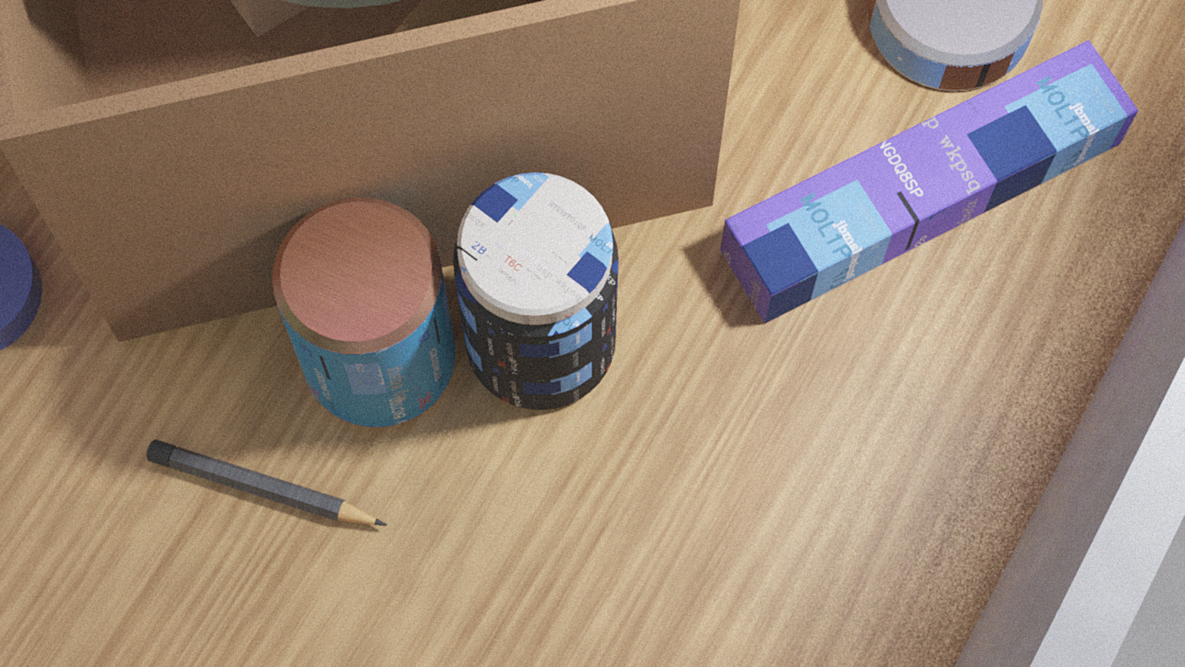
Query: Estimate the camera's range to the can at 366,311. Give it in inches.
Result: 34.8 inches
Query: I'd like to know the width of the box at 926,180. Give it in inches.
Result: 2.1 inches
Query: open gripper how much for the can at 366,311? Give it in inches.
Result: 2.8 inches
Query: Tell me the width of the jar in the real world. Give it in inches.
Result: 2.7 inches
